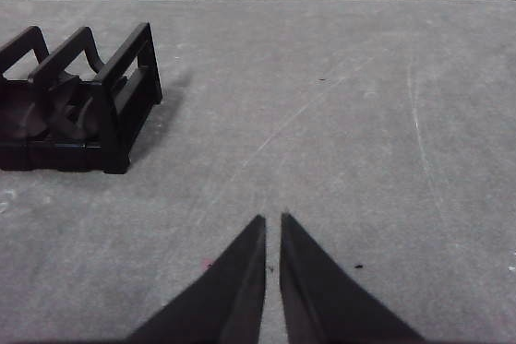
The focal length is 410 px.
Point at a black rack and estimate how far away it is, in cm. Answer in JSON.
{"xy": [49, 120], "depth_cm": 30.9}
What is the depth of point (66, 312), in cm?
22.5
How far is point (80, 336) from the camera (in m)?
0.21
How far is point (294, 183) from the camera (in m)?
0.31
